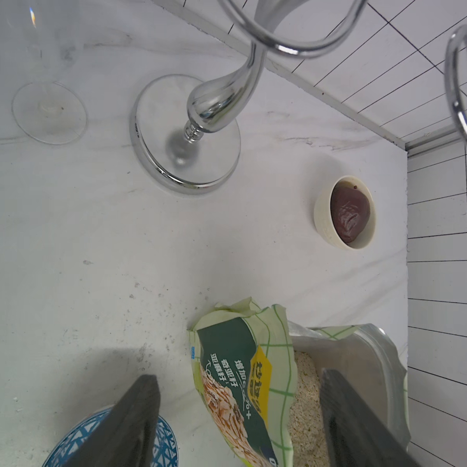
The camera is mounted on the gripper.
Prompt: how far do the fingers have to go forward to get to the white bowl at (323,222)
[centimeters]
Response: The white bowl at (323,222): 29.6cm.

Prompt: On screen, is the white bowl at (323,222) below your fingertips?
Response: No.

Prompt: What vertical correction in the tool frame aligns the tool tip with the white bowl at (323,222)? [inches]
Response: It's 3.0in down in the gripper's frame.

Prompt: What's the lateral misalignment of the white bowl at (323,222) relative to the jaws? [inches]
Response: Maybe 5.6in to the right.

